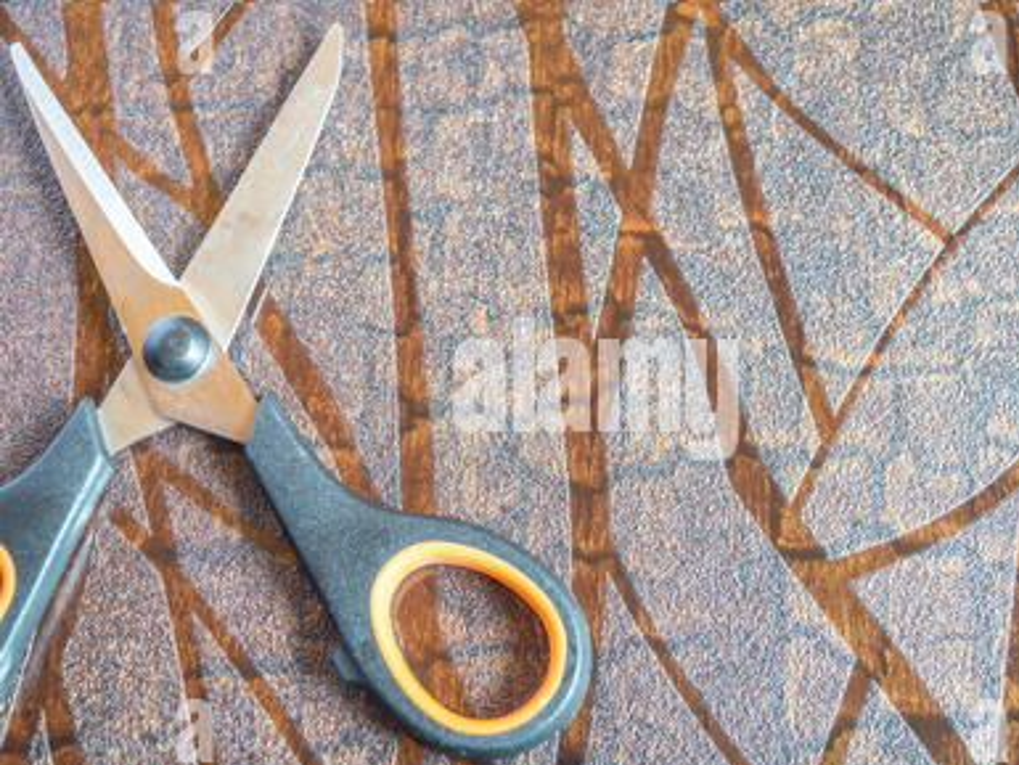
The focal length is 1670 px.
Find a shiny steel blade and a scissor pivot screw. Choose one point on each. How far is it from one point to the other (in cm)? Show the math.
Shiny steel blade: pixel (239, 236), depth ~ 34.7 cm
Scissor pivot screw: pixel (176, 350), depth ~ 33.1 cm
Gap in the image plane ~ 2.6 cm
Depth gap = 34.7 - 33.1 = 1.6 cm
Distance = sqrt(gap in the image plane**2 + depth gap**2) = sqrt(2.6**2 + 1.6**2) = 3.1 cm
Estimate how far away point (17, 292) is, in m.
0.358
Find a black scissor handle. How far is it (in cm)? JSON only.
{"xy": [379, 570], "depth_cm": 32.4}
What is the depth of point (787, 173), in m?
0.363
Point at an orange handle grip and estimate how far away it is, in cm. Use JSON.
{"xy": [498, 575], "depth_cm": 32.6}
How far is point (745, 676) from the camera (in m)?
0.334
